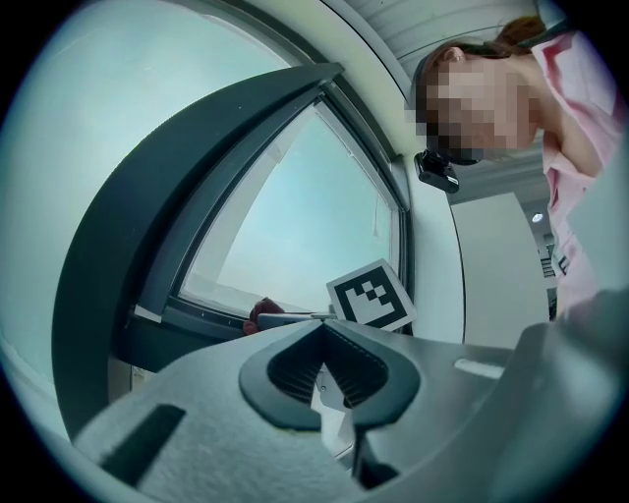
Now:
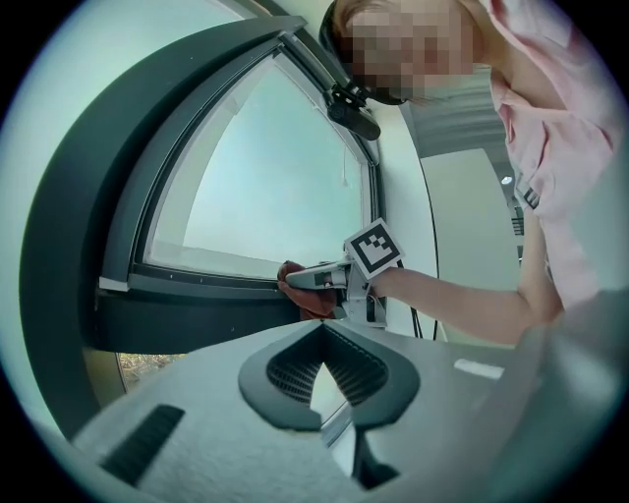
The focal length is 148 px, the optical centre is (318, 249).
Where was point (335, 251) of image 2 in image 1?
hidden
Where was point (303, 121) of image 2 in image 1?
[339, 171]
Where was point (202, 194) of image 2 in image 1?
[241, 237]
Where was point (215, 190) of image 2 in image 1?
[254, 234]
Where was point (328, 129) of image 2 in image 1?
[362, 177]
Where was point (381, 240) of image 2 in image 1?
moved
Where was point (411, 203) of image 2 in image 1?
[440, 253]
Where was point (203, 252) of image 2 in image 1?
[234, 292]
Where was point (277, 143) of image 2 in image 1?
[315, 193]
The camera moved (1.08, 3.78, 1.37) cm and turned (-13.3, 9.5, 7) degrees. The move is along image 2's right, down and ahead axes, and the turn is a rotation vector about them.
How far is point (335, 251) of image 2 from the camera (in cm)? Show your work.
Match in image 1: hidden, so can't triangulate
Estimated depth ≈ 51.6 cm
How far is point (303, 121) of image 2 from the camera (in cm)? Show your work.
Match in image 1: (339, 171)
Lens distortion: too large to triangulate
Estimated depth ≈ 40.3 cm
